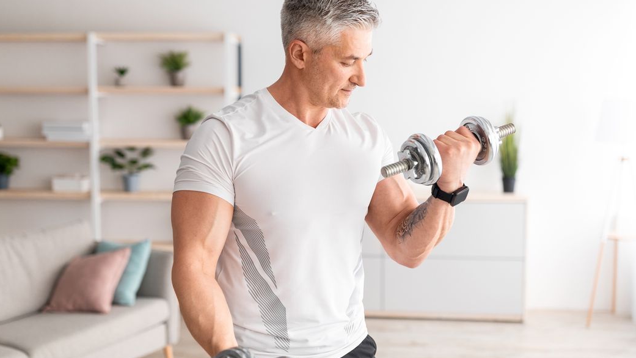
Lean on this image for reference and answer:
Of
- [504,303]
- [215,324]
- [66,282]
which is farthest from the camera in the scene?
[504,303]

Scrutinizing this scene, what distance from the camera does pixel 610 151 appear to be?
476 centimetres

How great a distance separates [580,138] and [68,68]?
370 cm

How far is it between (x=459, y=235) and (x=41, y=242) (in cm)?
258

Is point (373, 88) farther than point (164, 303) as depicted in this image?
Yes

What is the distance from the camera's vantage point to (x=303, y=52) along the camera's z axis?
132 centimetres

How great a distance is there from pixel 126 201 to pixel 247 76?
1303 millimetres

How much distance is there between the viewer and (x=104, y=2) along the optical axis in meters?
5.05

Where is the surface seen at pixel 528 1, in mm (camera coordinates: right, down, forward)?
(1439, -1215, 4768)

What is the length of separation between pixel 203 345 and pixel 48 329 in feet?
7.29

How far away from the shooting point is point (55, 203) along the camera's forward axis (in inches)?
204

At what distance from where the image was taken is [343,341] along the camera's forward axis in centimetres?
139

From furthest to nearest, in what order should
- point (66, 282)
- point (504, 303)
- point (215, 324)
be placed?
point (504, 303) > point (66, 282) > point (215, 324)

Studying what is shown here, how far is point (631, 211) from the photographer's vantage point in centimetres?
472

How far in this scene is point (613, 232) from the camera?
176 inches

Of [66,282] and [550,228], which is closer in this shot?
[66,282]

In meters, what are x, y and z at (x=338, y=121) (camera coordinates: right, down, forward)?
(0.04, -0.12, 1.42)

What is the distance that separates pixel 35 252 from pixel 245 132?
264cm

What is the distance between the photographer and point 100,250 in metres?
3.77

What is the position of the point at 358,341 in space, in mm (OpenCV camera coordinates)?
(85, 343, 1440)

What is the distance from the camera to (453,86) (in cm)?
486

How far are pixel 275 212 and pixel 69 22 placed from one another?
4385mm

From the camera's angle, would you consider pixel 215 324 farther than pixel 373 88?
No
